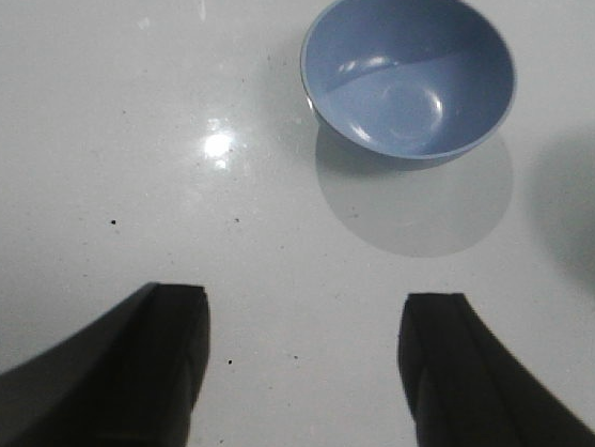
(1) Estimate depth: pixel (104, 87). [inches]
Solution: 14.9 inches
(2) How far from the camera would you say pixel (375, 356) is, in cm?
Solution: 31.1 centimeters
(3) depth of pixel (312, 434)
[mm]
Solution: 296 millimeters
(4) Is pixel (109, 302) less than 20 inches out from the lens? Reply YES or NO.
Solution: YES
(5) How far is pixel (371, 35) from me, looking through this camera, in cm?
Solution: 37.0 centimeters
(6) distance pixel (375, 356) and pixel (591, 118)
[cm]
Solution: 23.5 centimeters
